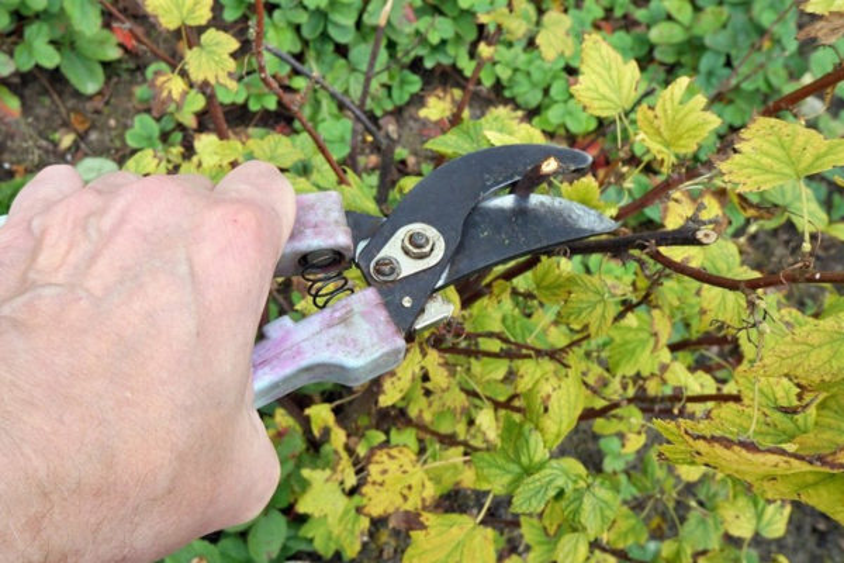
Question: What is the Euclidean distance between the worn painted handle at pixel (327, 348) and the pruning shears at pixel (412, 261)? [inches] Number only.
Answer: 1.6

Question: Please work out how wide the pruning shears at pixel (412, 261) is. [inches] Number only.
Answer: 2.0

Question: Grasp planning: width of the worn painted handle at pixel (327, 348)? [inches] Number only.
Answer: 0.8

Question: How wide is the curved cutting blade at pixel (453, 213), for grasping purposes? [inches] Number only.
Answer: 0.8

